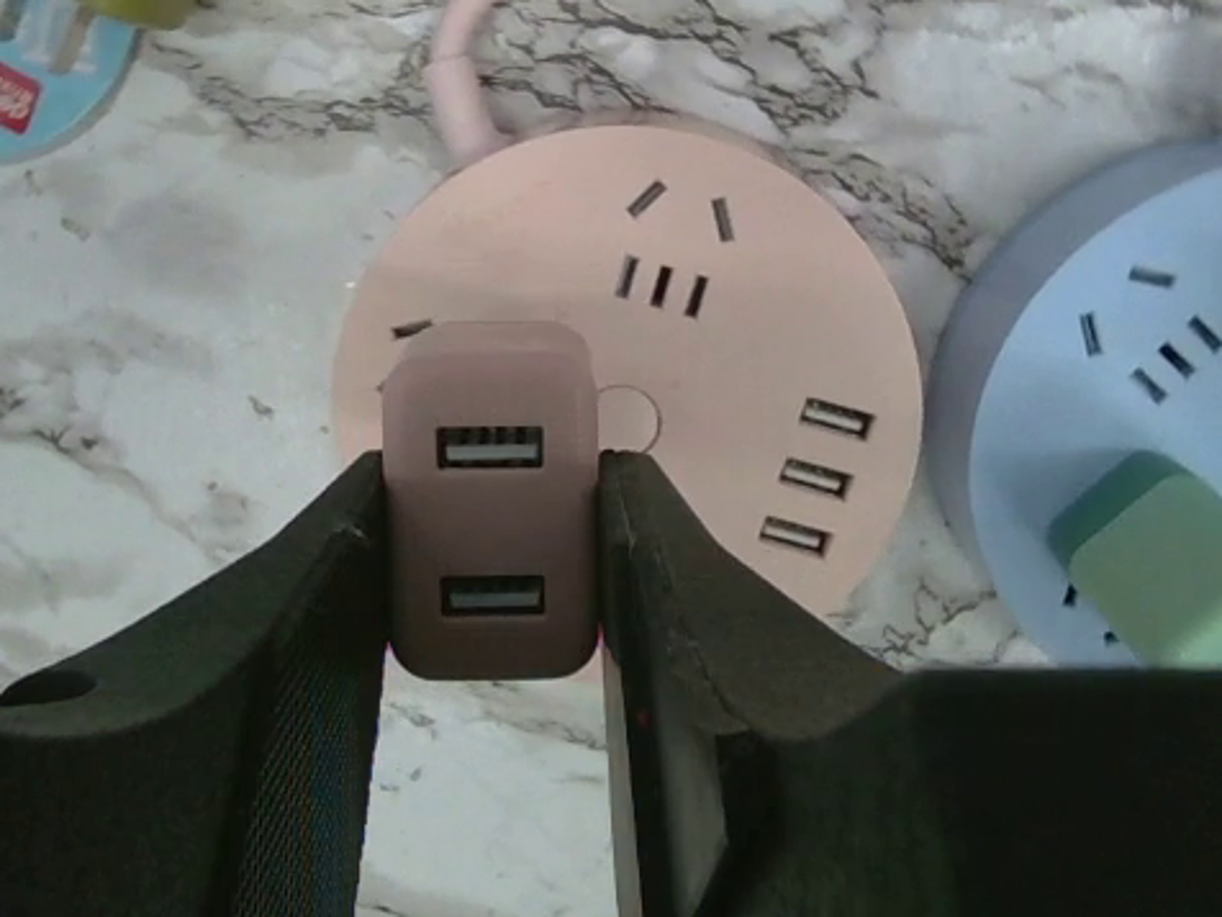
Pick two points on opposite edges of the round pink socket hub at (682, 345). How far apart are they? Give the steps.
Real size ≈ 10.1 cm
Endpoints: (385, 247), (921, 425)
Apparent size = √((921 - 385)² + (425 - 247)²) = 565 px
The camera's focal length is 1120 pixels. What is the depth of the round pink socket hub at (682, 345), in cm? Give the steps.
Distance from the camera = focal length · real size / apparent size = 1120 · 10.1 / 565 = 20.0 cm
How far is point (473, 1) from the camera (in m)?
0.206
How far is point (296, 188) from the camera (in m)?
0.227
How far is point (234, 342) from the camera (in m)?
0.237
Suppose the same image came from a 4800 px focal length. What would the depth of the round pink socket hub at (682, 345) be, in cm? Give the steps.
Distance from the camera = focal length · real size / apparent size = 4800 · 10.1 / 565 = 85.8 cm
